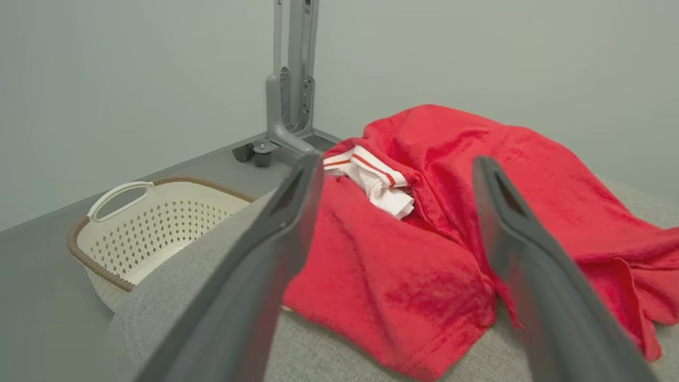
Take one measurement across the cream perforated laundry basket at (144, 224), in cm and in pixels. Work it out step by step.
True span ≈ 24.1 cm
Edge pixels: (87, 271), (199, 180)
Span in pixels = √((199 − 87)² + (271 − 180)²) = 144 px
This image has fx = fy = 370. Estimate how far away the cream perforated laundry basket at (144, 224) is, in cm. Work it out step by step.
Depth = focal length × true span ÷ span in pixels = 370 × 24.1 ÷ 144 = 61.9 cm
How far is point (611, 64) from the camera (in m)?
0.719
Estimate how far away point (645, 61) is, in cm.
68.9
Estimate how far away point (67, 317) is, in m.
0.565
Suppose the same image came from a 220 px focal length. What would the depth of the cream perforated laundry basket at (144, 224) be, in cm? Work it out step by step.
Depth = focal length × true span ÷ span in pixels = 220 × 24.1 ÷ 144 = 36.8 cm
